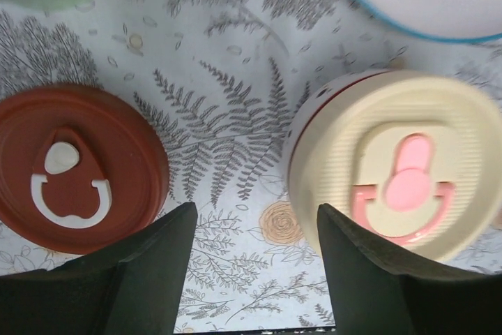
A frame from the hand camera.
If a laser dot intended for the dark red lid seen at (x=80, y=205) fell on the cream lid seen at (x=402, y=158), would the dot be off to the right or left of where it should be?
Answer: right
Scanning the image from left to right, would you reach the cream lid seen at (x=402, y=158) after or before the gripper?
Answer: after
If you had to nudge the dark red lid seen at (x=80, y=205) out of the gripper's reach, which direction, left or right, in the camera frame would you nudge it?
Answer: left
